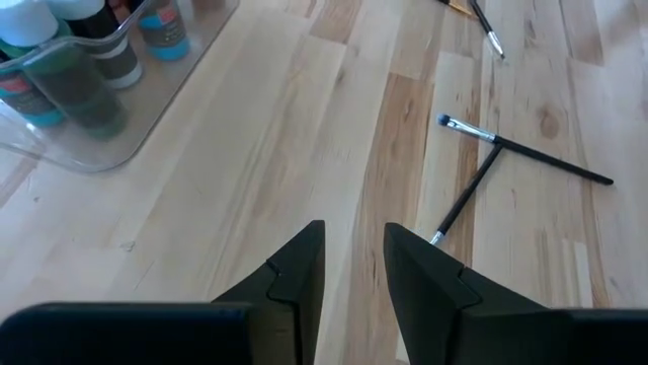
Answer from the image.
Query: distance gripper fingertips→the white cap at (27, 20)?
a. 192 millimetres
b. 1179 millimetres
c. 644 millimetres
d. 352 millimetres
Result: a
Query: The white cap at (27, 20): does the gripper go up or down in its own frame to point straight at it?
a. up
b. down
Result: a
